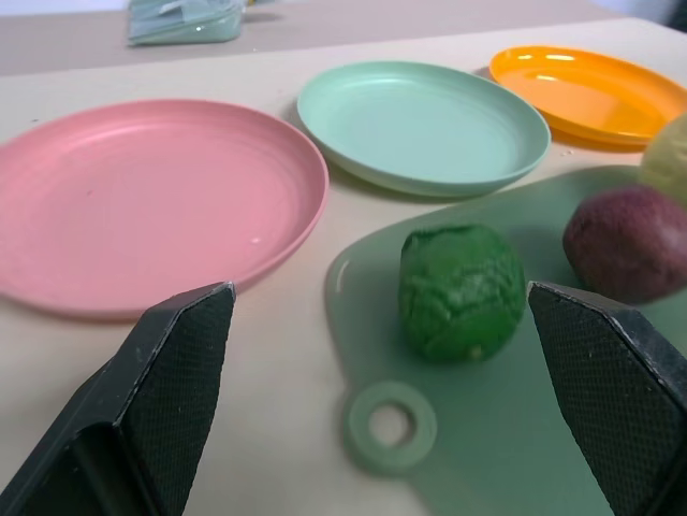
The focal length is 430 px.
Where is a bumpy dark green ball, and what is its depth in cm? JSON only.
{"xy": [462, 292], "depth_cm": 16.0}
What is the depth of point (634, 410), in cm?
6.6
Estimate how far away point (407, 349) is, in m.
0.19
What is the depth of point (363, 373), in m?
0.18
